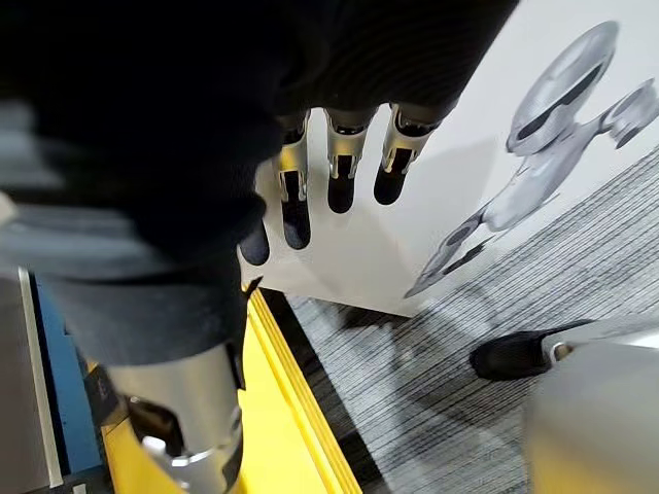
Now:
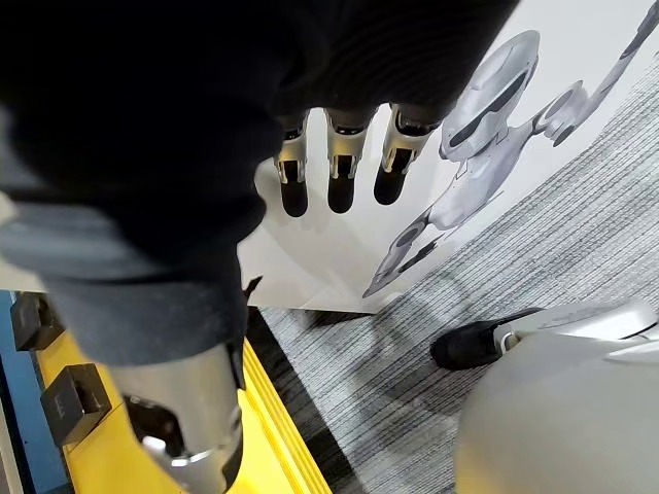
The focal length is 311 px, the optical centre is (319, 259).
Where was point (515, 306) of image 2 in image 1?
[564, 316]
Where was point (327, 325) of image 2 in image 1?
[361, 327]
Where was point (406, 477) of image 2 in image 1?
[438, 487]
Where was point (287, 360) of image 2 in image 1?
[318, 360]
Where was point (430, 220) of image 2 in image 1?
[484, 219]
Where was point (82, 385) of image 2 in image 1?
hidden
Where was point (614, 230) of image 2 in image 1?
out of view
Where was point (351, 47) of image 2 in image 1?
on the gripper
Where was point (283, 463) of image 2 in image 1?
[317, 461]
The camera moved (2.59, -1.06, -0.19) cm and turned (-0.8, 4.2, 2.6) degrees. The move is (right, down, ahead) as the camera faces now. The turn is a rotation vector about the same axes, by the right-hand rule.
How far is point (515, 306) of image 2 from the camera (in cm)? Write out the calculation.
Same point in image 1: (564, 316)
Lens distortion: small
Corrected for the turn = (564, 316) rotated by (0.8, -4.2, -2.6) degrees = (531, 299)
Shift in x = 531 − 515 = 16 px
Pixels from centre = 531 − 319 = 212 px
Depth = (focal length × move right − pixels from centre × move ahead) ÷ shift = (311 × 2.59 − 212 × (-0.19)) ÷ 16 = (805.49 − (-40.28)) ÷ 16 = 845.77 ÷ 16 = 52.9 cm
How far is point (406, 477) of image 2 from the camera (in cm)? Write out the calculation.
Same point in image 1: (438, 487)
Lens distortion: small
Corrected for the turn = (438, 487) rotated by (0.8, -4.2, -2.6) degrees = (421, 470)
Shift in x = 421 − 406 = 15 px
Pixels from centre = 421 − 319 = 102 px
Depth = (focal length × move right − pixels from centre × move ahead) ÷ shift = (311 × 2.59 − 102 × (-0.19)) ÷ 15 = (805.49 − (-19.38)) ÷ 15 = 824.87 ÷ 15 = 55.0 cm
